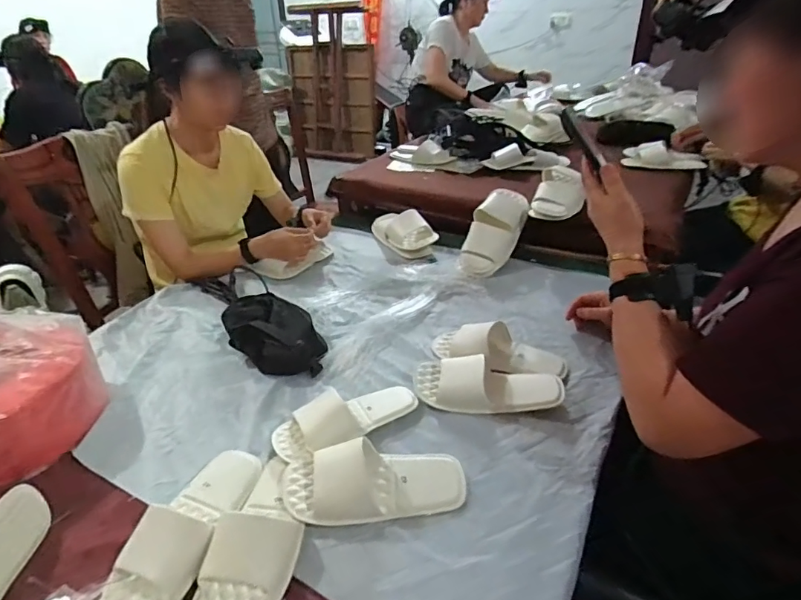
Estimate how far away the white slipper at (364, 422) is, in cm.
71.9
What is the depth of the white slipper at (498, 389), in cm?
76.3
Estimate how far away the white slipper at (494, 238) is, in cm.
114.3
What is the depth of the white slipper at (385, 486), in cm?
62.0
